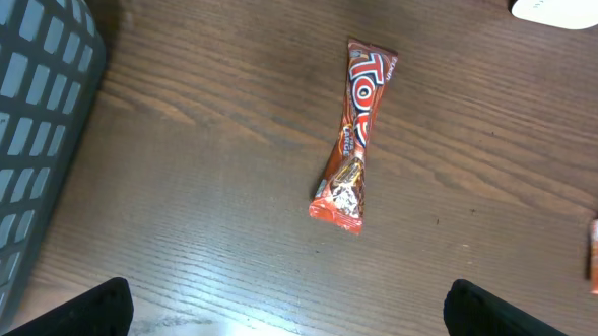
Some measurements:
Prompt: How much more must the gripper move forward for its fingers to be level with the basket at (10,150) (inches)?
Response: 5.1 in or so.

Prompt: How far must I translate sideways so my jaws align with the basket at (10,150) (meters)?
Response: Maybe 0.180 m to the left.

